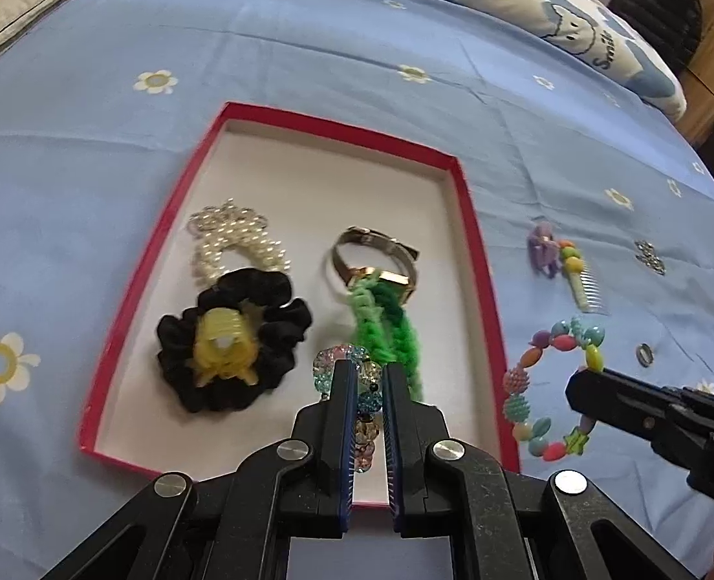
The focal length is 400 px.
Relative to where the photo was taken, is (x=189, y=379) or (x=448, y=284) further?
(x=448, y=284)

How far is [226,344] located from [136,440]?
0.07m

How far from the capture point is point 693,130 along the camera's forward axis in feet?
4.87

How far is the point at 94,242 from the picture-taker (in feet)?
0.71

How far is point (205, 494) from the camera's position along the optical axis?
0.232ft

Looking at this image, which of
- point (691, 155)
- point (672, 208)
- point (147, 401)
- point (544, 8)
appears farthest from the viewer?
point (691, 155)

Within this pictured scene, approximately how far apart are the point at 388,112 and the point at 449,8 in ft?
1.75

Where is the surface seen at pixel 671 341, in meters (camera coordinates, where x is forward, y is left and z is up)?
(0.335, -0.343, -0.061)

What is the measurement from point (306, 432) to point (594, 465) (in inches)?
9.50

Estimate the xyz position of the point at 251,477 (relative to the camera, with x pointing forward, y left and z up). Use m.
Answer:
(0.071, 0.021, -0.037)

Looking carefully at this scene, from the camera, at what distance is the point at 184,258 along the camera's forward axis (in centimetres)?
23.3

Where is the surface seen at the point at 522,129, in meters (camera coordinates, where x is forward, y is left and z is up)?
(0.470, -0.221, 0.213)

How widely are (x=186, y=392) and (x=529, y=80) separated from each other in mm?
718

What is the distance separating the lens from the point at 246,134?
1.030ft

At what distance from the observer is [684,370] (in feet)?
1.03

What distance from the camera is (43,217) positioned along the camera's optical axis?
0.21 m

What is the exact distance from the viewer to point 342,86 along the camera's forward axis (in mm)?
401

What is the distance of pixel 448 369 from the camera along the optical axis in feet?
0.80

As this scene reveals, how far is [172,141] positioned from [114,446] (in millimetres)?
238

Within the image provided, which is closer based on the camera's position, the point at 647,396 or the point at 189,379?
the point at 647,396

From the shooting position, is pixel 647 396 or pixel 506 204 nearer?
pixel 647 396

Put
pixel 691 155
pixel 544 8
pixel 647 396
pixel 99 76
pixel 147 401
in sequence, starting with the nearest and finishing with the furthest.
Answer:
pixel 647 396 < pixel 147 401 < pixel 99 76 < pixel 544 8 < pixel 691 155

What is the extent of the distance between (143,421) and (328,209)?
19.4 cm
